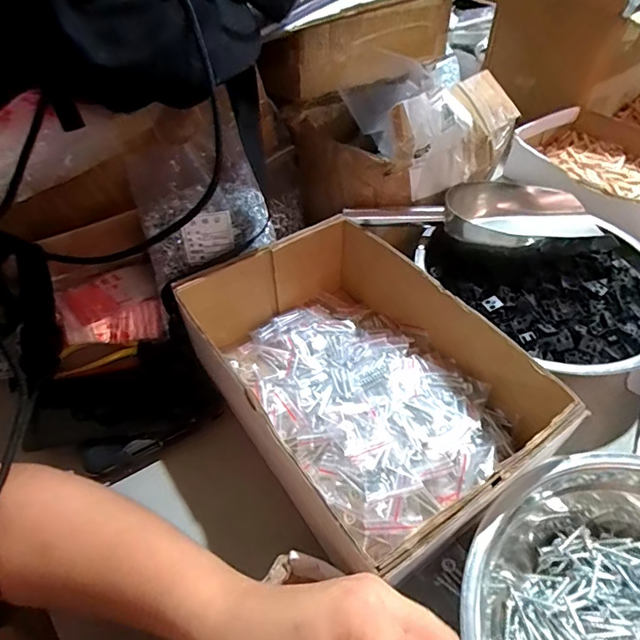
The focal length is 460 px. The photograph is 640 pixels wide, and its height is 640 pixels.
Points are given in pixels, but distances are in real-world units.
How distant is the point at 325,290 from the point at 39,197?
0.297m

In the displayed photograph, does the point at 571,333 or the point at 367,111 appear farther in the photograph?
the point at 367,111

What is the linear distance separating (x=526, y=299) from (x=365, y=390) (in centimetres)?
17.4

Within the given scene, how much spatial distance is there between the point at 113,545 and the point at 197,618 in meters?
0.072

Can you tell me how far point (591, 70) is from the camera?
684 millimetres

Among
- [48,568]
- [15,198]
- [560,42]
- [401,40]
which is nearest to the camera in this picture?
[48,568]

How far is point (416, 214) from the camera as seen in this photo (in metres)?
0.487

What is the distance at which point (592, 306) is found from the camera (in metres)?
0.428

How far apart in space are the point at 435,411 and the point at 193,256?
0.843ft

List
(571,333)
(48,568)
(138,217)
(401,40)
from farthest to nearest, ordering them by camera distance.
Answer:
(401,40), (138,217), (571,333), (48,568)

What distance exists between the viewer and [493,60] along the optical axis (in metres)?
0.800

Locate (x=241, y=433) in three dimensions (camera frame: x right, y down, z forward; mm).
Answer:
(-71, 104, 423)

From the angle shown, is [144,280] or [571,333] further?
[144,280]

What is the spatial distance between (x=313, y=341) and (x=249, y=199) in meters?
0.157

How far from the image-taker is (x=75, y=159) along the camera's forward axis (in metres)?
0.347

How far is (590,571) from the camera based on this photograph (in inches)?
13.17

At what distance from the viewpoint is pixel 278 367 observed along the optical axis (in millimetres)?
467

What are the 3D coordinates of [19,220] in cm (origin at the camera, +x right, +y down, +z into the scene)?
(-29.7, -9.8, 45.7)

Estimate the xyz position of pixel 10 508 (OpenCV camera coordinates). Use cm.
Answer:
(-19.4, 11.8, 29.0)

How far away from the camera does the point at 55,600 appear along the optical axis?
0.284 meters

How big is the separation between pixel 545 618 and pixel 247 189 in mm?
434

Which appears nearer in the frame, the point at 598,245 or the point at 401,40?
the point at 598,245

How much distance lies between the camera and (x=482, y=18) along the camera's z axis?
34.04 inches
